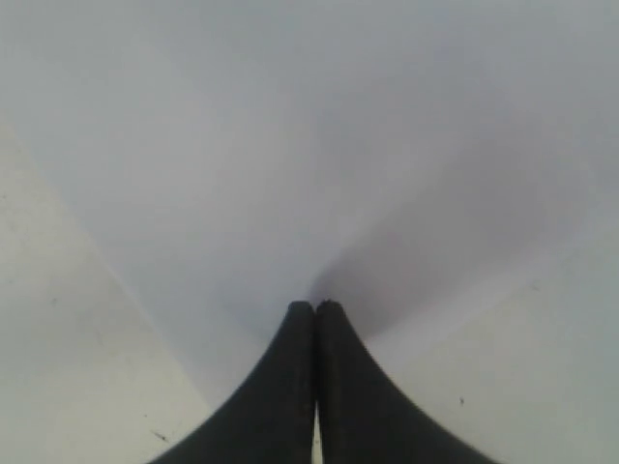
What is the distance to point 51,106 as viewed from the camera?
0.110 meters

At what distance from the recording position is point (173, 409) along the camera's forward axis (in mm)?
124

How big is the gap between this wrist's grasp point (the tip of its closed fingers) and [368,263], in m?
0.025

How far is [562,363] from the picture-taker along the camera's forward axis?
0.147 meters

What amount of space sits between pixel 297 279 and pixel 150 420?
0.169ft

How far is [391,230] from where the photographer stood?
13.1 centimetres

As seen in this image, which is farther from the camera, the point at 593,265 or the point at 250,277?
the point at 593,265

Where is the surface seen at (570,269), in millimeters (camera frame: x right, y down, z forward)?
(78, 18, 144)

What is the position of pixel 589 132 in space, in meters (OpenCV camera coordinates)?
(0.082, -0.023, 0.140)

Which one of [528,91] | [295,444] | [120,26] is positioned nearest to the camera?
[295,444]

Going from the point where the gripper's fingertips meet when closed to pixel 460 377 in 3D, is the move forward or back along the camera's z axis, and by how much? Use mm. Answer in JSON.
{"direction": "forward", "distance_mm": 21}

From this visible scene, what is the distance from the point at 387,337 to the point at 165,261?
0.210 ft

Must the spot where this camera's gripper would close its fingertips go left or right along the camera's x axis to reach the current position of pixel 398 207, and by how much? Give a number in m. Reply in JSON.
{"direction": "right", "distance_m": 0.023}

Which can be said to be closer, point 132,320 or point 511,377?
point 132,320

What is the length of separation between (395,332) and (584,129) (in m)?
0.080

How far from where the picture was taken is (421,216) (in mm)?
132

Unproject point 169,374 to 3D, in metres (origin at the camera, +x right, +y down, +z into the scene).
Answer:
(-0.035, 0.042, 0.123)

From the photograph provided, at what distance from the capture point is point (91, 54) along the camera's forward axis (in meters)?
0.110

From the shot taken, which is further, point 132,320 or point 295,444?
point 132,320

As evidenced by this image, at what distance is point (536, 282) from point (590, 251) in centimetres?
2.0

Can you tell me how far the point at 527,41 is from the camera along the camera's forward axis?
0.133m

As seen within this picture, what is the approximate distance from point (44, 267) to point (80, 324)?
0.053ft

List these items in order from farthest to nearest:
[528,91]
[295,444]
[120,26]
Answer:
[528,91]
[120,26]
[295,444]

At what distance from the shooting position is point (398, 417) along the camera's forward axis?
0.070 metres

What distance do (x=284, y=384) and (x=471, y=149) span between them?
0.086 meters

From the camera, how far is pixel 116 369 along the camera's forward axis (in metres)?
0.120

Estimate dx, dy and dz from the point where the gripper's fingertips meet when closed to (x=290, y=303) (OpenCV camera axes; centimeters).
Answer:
(-0.6, -0.7, 0.8)
